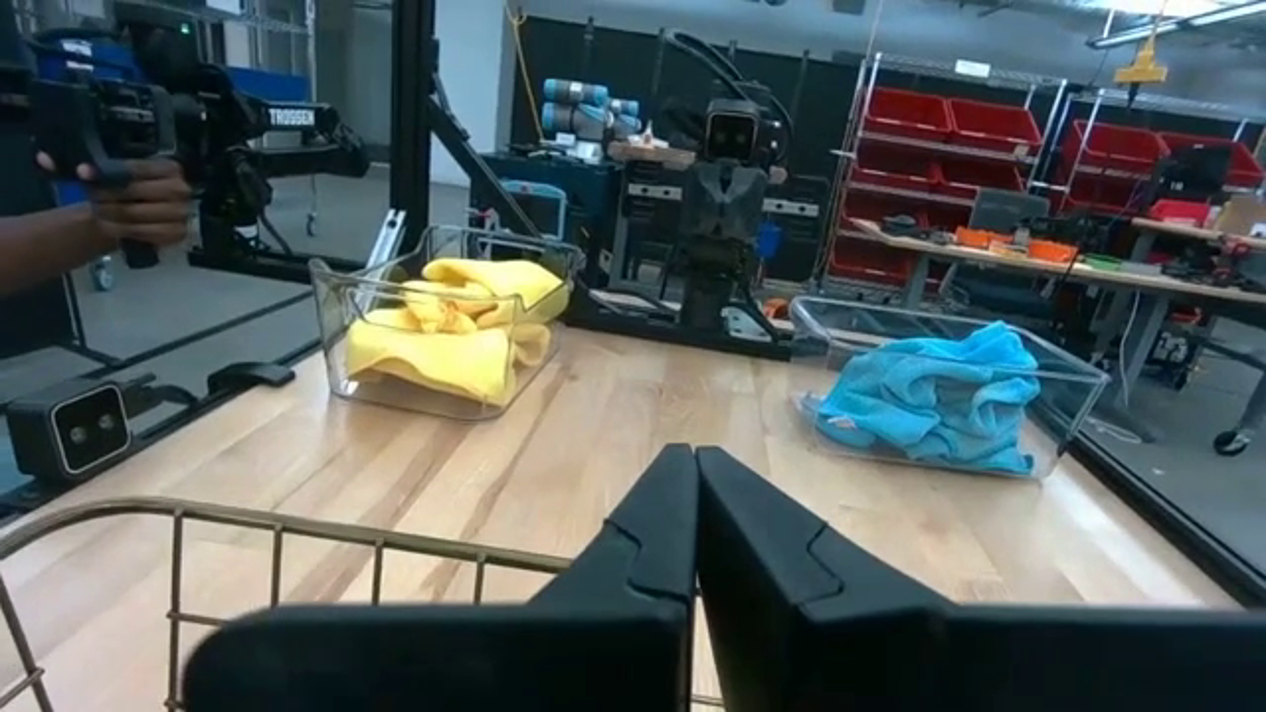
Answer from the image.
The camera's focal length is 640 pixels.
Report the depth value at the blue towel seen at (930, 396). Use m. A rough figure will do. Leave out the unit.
0.53
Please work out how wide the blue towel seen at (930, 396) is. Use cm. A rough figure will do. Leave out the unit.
11
